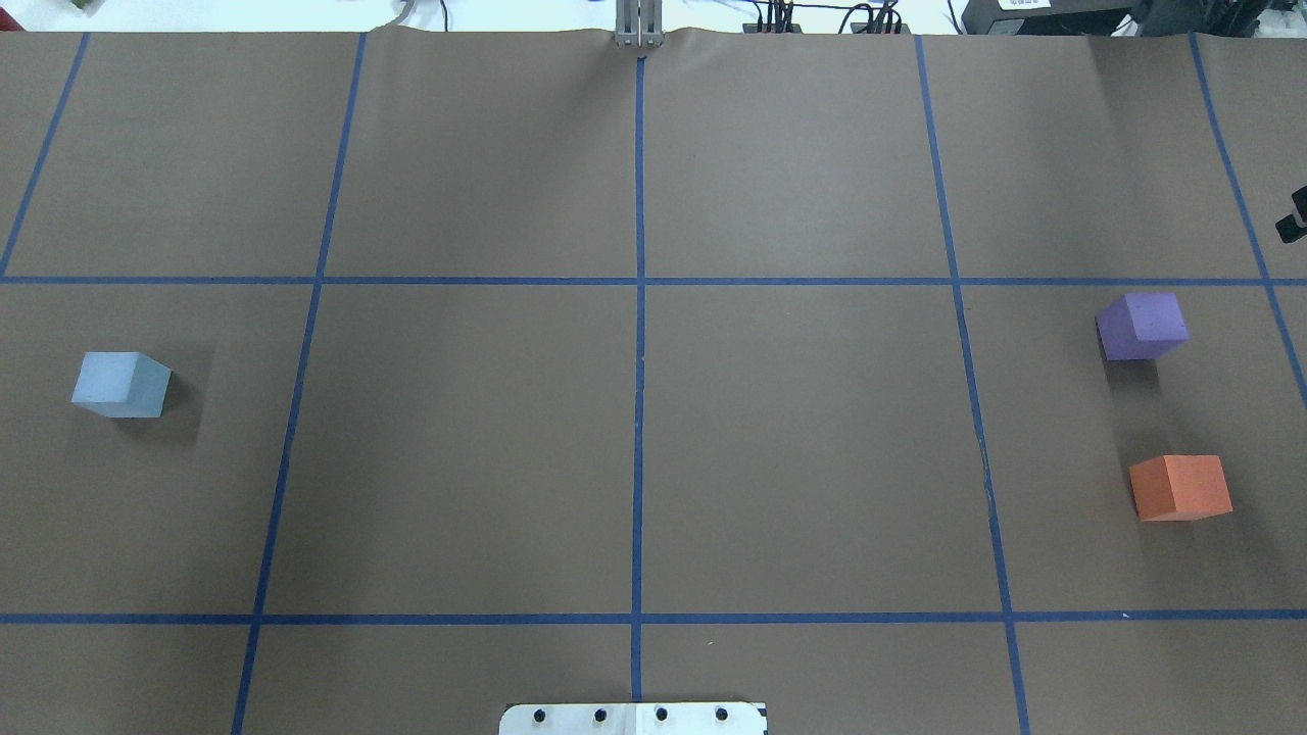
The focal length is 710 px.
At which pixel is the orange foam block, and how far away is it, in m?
(1165, 488), 0.761 m
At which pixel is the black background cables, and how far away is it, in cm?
(780, 12), 113.1 cm
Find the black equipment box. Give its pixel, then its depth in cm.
(1213, 17), 114.8 cm
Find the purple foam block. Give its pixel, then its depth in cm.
(1133, 326), 82.0 cm
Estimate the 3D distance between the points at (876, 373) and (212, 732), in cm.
80.5
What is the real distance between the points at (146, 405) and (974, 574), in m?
0.941
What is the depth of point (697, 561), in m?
0.783
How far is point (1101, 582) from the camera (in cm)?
78.0
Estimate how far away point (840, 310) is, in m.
0.891
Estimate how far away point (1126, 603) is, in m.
0.770
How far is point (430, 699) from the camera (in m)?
0.730
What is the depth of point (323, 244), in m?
0.913
